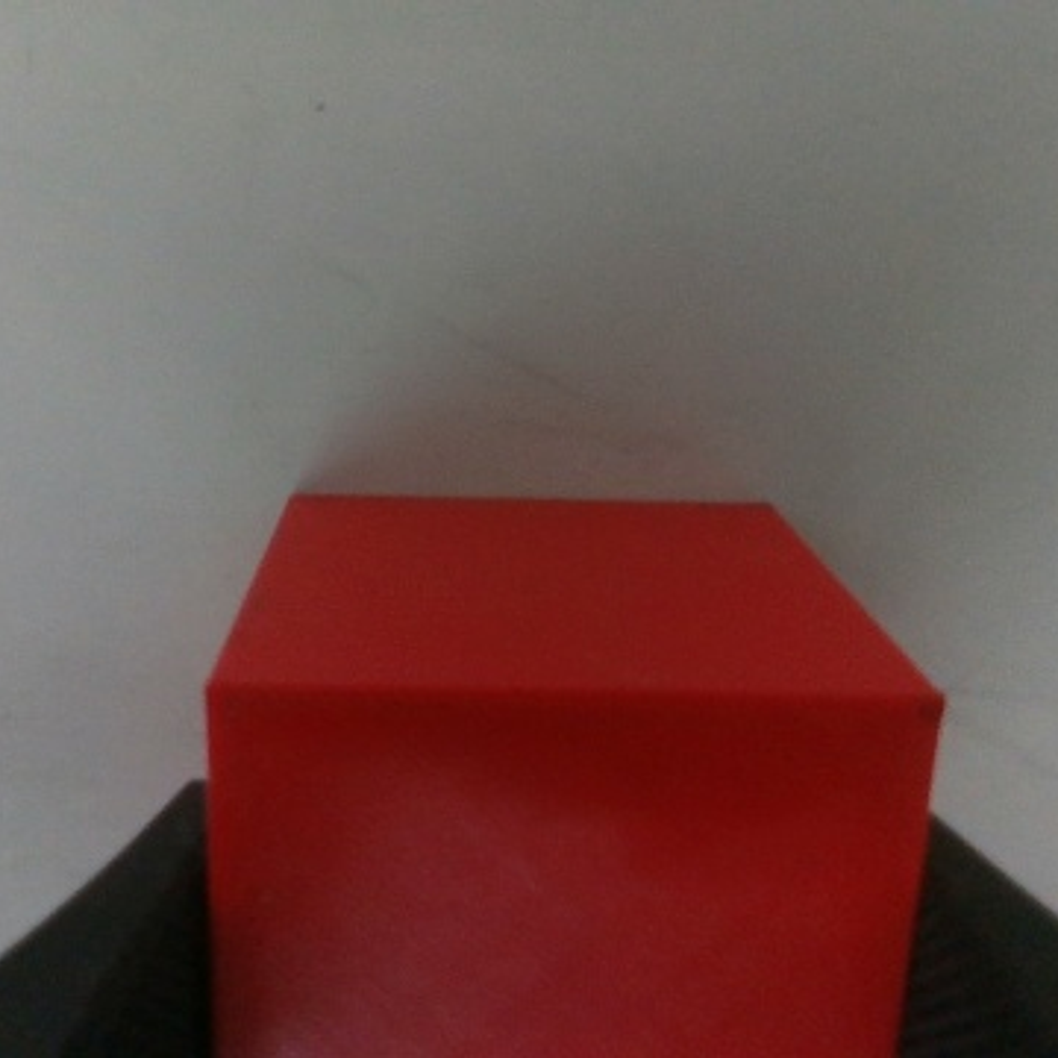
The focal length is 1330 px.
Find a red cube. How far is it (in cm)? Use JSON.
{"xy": [571, 715], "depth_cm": 9.6}
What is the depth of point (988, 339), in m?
0.138
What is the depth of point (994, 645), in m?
0.149
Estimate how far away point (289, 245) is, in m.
0.133
